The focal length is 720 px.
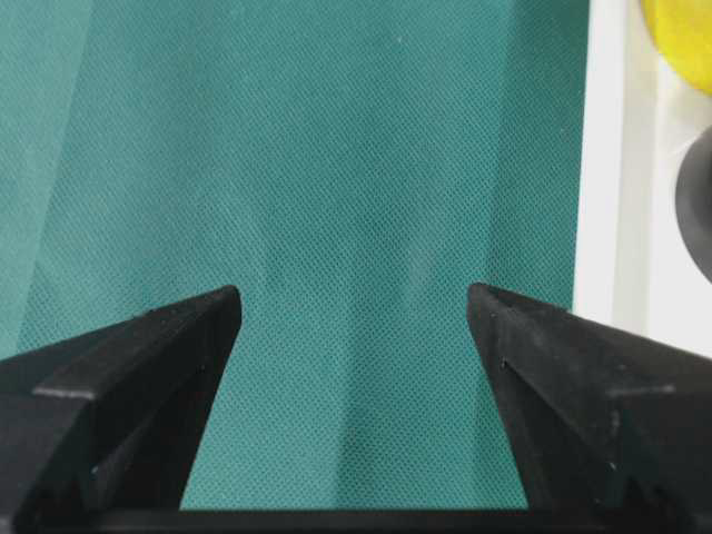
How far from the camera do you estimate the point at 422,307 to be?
226 mm

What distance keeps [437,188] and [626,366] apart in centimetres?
14.3

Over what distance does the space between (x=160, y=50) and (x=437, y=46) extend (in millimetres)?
90

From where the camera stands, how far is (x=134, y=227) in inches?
8.62

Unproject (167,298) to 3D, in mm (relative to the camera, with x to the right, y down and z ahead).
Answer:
(-55, 6, 217)

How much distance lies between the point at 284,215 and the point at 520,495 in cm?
11.2

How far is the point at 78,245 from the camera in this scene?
0.709 feet

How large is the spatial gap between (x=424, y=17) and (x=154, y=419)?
17.1cm

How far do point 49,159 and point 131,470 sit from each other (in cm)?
13.2

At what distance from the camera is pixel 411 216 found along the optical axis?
0.230 meters

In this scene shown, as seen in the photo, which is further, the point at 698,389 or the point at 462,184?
the point at 462,184

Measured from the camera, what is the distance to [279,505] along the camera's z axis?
211 millimetres

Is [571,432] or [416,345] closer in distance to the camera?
[571,432]

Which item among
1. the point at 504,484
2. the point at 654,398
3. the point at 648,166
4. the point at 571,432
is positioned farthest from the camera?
the point at 648,166

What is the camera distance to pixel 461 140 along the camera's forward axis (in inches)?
9.30

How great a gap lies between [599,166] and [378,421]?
9.6 cm

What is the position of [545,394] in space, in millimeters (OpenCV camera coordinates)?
(30, 18, 111)

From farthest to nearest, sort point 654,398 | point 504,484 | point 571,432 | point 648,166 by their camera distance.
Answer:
point 648,166, point 504,484, point 571,432, point 654,398

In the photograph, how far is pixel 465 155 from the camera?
236mm

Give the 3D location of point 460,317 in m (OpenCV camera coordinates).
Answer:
(0.034, 0.013, 0.226)

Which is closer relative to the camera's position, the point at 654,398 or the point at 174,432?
the point at 654,398

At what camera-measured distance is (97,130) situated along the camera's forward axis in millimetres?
222

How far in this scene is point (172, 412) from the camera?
0.129 meters
